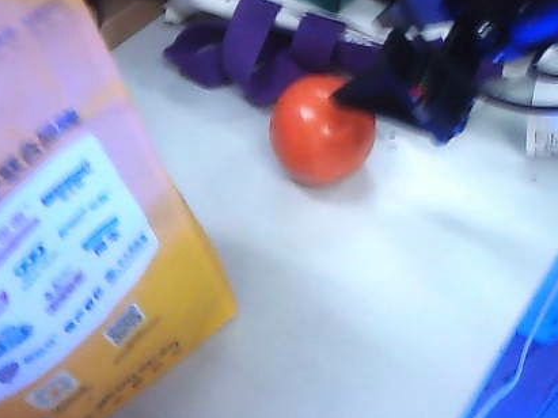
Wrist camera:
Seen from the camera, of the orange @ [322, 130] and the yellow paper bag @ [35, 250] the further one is the orange.
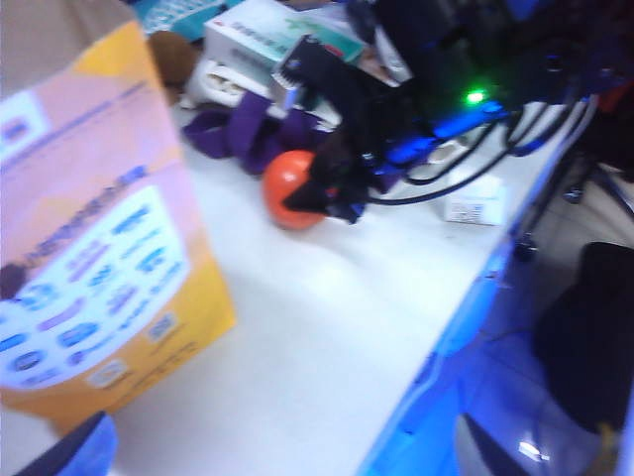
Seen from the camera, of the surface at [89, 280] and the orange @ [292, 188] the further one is the orange @ [292, 188].
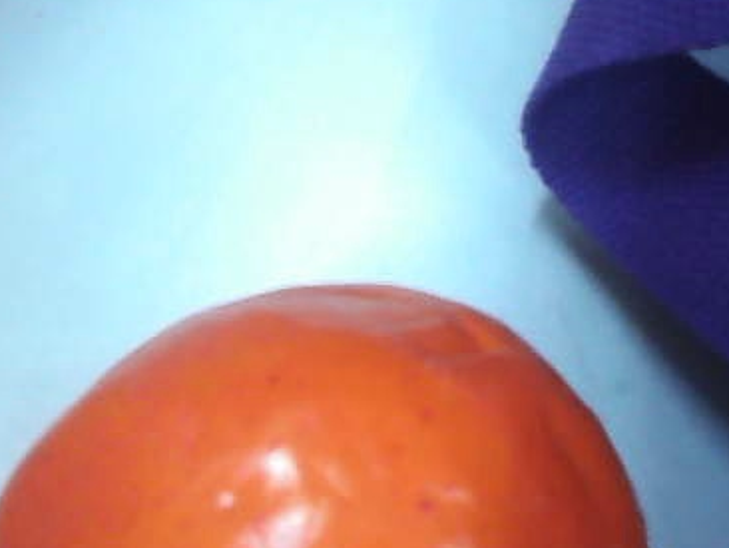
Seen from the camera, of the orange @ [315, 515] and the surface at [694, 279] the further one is the surface at [694, 279].
